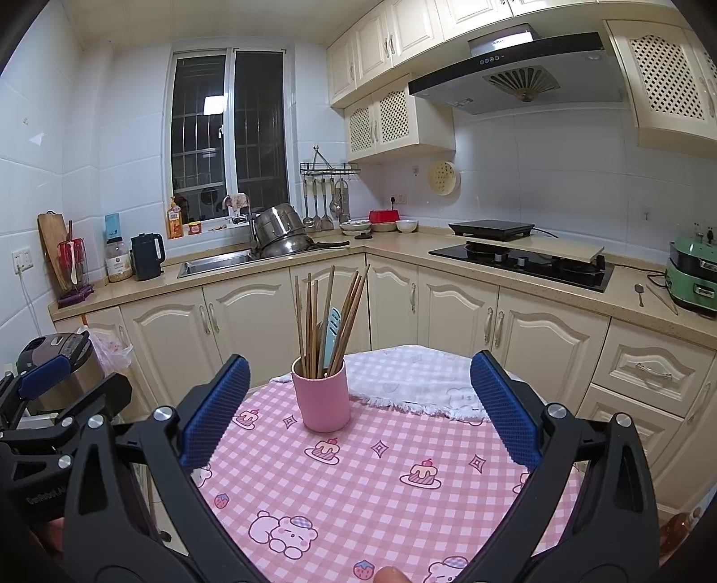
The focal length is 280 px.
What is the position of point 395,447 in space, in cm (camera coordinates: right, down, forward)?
(4.9, 24.9, 34.5)

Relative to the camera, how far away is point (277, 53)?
1.508 m

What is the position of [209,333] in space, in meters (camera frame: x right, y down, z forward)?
(-0.697, 0.265, 1.121)

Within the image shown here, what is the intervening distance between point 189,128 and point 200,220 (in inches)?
25.48

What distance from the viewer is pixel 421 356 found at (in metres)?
0.572

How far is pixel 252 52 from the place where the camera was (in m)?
1.411

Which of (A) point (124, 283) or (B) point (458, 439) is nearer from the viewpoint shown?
(B) point (458, 439)

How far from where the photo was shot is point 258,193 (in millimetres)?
1756

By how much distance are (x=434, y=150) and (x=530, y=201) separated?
2.135 ft

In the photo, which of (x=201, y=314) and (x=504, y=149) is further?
(x=504, y=149)

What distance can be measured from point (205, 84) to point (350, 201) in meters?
1.427

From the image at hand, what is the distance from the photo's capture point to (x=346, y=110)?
1.795 metres

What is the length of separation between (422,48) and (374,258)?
111.5 cm

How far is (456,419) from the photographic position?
0.381 m

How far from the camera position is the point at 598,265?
2.424 feet

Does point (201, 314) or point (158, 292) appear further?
point (201, 314)

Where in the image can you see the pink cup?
[321,397]

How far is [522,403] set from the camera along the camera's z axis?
72 millimetres
